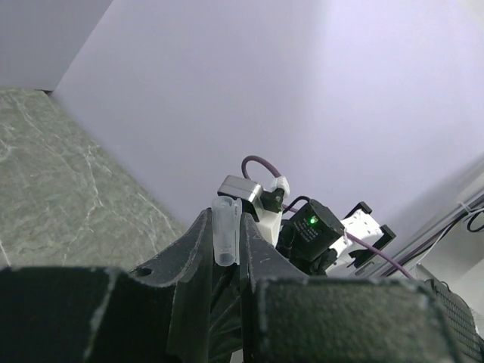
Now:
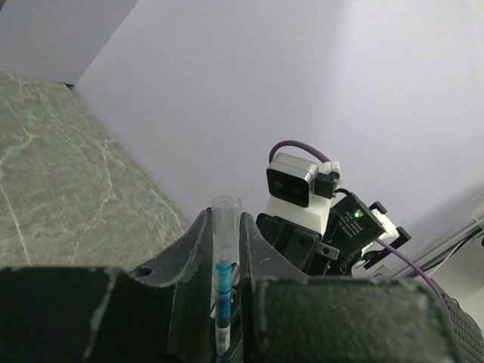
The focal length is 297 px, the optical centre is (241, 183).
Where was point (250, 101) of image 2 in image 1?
[233, 98]
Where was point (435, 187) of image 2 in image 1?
[421, 174]
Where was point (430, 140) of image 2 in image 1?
[414, 127]
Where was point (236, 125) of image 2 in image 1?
[220, 123]
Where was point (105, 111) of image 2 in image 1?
[87, 116]
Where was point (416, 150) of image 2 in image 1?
[400, 139]
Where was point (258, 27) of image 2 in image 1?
[236, 22]
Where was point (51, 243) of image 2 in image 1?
[37, 257]
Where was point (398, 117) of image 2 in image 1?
[381, 106]
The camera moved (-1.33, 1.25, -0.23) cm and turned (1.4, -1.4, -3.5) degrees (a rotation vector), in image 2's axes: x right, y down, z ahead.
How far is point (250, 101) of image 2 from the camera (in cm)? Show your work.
Match in image 1: (233, 98)
Lens distortion: small
With the camera's turn undone = (233, 98) rotated by (-1.4, 1.4, 3.5) degrees = (245, 106)
Disparity in x = 245 - 250 = -5 px, too small to triangulate
Depth ~ 79.1 cm
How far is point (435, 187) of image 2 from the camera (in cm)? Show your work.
Match in image 1: (421, 174)
Lens distortion: small
With the camera's turn undone = (421, 174) rotated by (-1.4, 1.4, 3.5) degrees = (431, 193)
Disparity in y = 193 - 187 = 6 px, too small to triangulate
Depth ~ 74.4 cm
